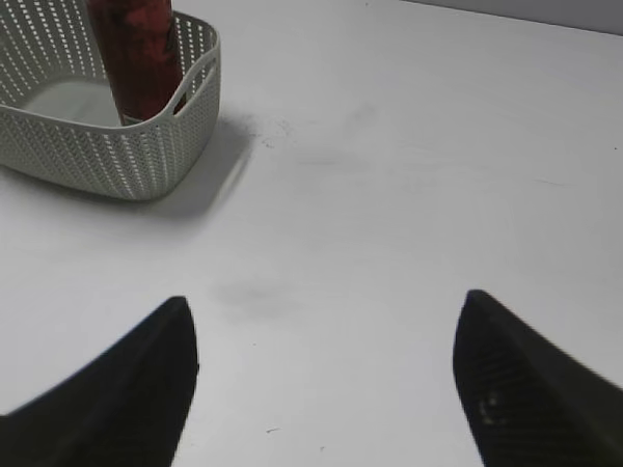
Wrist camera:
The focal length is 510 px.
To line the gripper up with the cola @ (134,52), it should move 13.1 cm to the left and 3.8 cm up.
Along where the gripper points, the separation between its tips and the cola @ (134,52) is 28.4 cm.
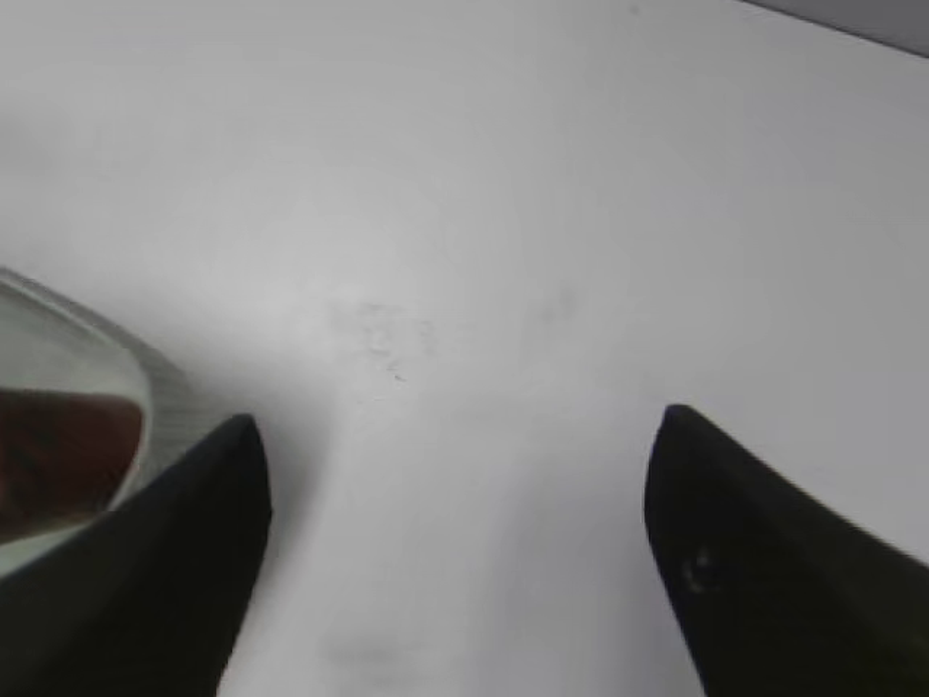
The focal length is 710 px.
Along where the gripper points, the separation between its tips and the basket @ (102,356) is 27.5 cm.
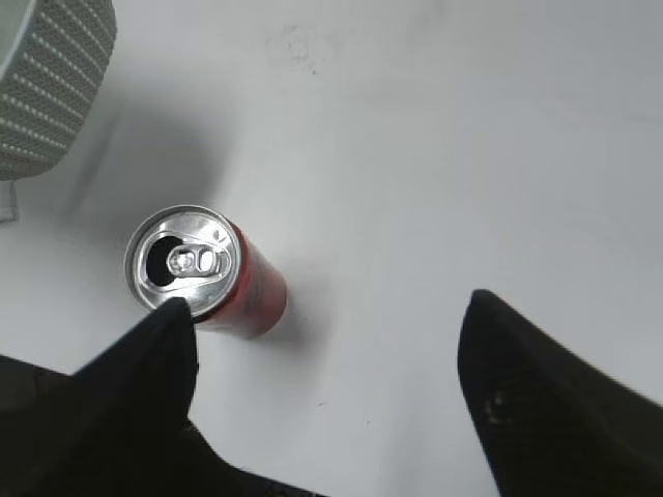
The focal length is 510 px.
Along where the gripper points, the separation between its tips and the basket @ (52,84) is 16.7 cm.
